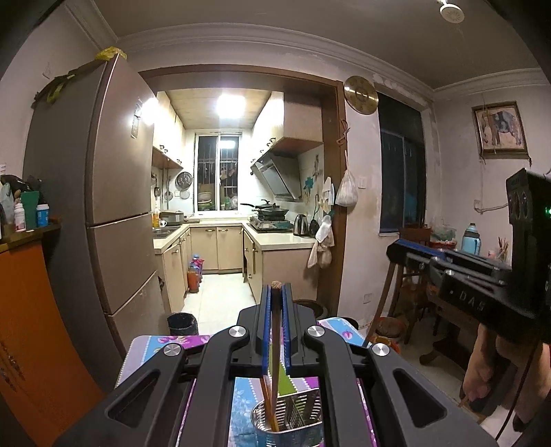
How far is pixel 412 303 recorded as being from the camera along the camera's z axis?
1512mm

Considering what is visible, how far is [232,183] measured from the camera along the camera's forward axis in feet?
11.549

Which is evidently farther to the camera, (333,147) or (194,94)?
(194,94)

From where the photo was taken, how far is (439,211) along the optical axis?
183.0 centimetres

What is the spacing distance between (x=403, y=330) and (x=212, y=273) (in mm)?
2663

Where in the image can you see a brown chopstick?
(276, 344)

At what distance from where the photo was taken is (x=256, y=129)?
2758mm

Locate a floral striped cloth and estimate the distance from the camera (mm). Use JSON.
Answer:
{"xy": [150, 345], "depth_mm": 521}

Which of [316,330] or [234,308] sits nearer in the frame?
[316,330]

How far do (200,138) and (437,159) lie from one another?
347.4 cm

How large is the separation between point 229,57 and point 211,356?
5.526ft

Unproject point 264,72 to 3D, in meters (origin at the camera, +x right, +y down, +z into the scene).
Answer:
(-0.067, -1.134, 1.174)

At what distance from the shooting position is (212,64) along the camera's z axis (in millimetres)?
1078

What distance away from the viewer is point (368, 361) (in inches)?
2.51

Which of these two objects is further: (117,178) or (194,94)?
(194,94)

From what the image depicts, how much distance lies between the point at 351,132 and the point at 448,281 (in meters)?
1.607

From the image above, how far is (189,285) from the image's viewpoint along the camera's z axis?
246.8 cm

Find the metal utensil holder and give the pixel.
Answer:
(288, 423)

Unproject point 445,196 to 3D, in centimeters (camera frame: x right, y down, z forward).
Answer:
(188.8, -41.8, 174.8)

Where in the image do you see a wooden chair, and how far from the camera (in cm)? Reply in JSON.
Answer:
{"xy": [406, 275], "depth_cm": 170.1}

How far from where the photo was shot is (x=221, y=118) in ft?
8.804
